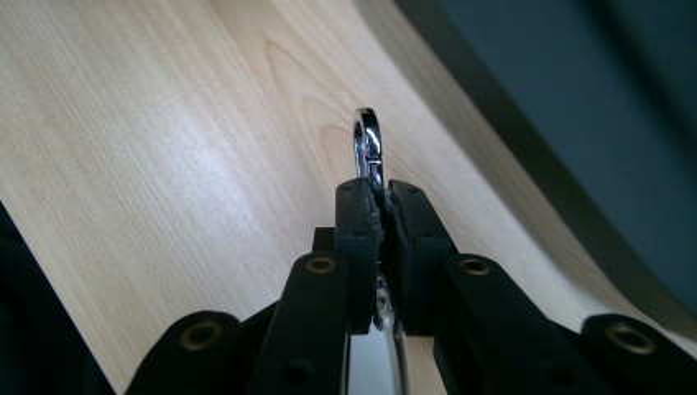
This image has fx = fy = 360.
quick check: point (28, 18) or the shiny metal clasp at (367, 139) closer to cam?

the shiny metal clasp at (367, 139)

So how far away from us is point (622, 84) in this picture, in cm?

14.3 cm

What is the true 3D distance from point (127, 357) to the shiny metal clasp at (367, 139), in cm?

14.1 cm

Give me the depth of point (127, 357). [cm]

15.1 cm

